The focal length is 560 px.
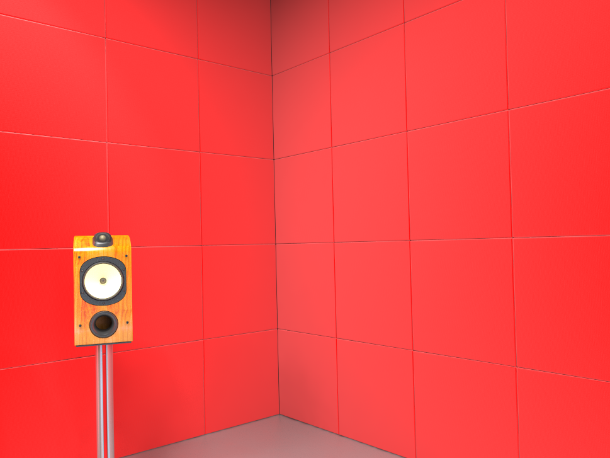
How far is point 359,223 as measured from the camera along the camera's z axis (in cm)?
278

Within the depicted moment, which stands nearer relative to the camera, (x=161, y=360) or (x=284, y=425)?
(x=161, y=360)

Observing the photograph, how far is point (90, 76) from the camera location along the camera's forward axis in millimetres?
2622

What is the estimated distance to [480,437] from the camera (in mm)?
2268

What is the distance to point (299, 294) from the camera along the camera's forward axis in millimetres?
3130

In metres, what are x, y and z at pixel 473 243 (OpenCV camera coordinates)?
(0.69, 0.06, 2.29)

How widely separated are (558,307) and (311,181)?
4.81 ft

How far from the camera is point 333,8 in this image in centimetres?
293

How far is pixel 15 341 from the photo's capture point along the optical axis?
93.3 inches

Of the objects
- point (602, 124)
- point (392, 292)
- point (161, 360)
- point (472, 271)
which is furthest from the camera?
point (161, 360)

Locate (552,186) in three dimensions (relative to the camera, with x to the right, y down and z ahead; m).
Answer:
(0.91, -0.15, 2.05)

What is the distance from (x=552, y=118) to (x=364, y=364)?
1424 mm

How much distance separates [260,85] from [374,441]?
2.04m

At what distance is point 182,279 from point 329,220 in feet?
2.71

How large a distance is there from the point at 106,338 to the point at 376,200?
1.37 meters

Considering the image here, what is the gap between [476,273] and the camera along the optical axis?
2.28m

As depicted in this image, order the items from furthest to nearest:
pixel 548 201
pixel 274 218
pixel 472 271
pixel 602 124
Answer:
pixel 274 218 > pixel 472 271 > pixel 548 201 > pixel 602 124

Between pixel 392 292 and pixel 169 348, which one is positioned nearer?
pixel 392 292

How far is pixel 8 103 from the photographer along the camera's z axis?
2.39 m

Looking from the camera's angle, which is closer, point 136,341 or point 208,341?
point 136,341

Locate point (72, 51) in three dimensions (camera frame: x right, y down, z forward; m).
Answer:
(-1.07, -0.82, 2.57)

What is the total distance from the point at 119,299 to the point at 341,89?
1.54m

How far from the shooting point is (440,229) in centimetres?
242
